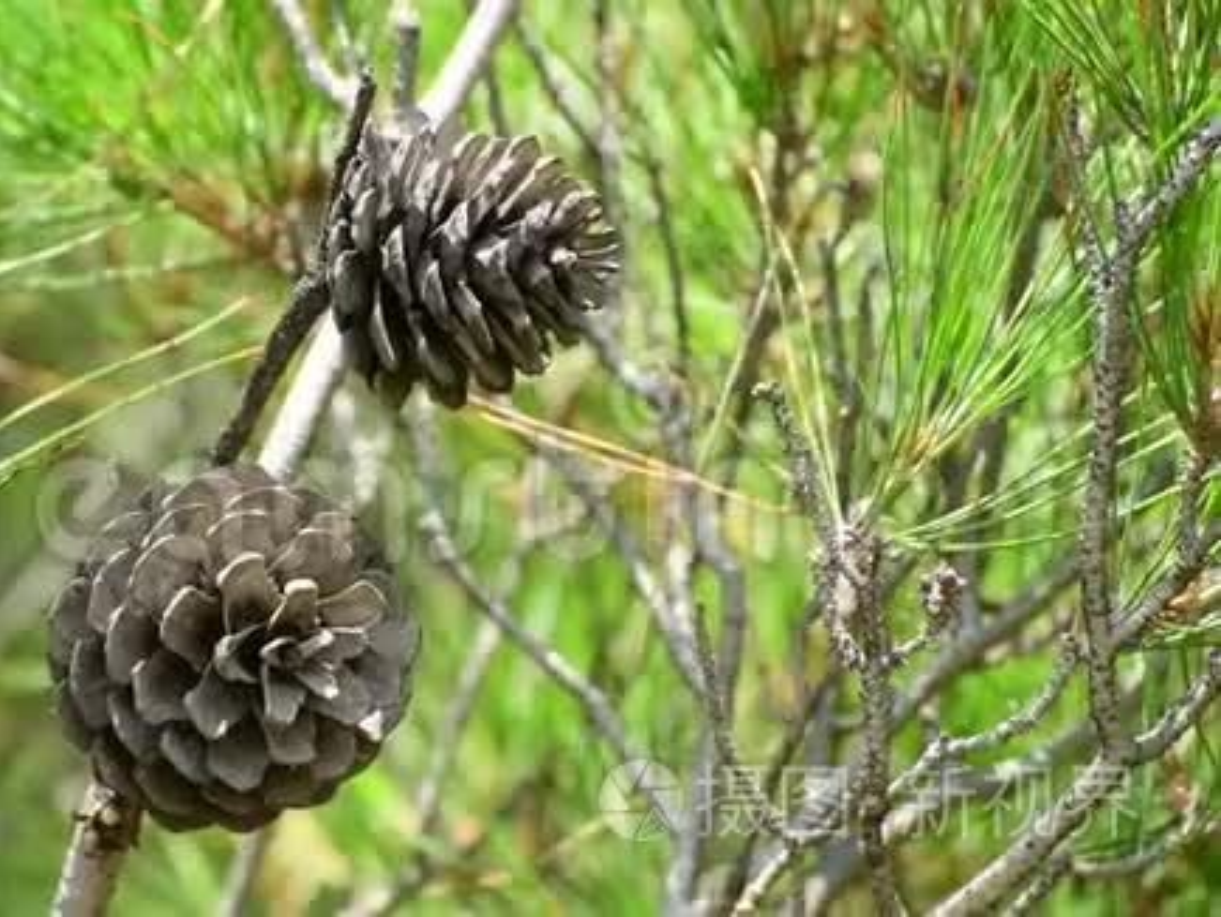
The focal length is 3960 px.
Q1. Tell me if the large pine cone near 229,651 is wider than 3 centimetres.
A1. Yes.

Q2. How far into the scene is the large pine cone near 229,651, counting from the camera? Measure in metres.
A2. 0.688 metres.

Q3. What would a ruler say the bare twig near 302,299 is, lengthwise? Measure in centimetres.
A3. 7.2 centimetres.

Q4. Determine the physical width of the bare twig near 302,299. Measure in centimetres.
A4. 0.6 centimetres.

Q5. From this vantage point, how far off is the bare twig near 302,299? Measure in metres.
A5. 0.703 metres.

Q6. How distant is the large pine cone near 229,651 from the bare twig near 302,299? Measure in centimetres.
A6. 6.5 centimetres.

